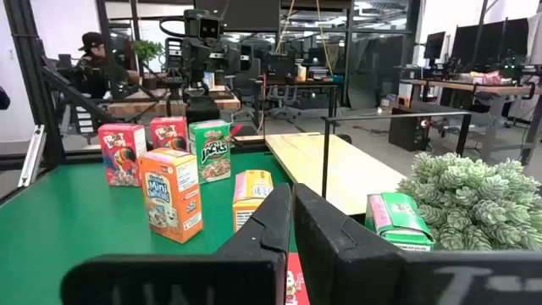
How much more remote from the camera is point (470, 78) than point (139, 134)? 2252 mm
Let me know the depth of point (135, 229). 419 mm
How much distance separates the camera from point (128, 127)? 530 mm
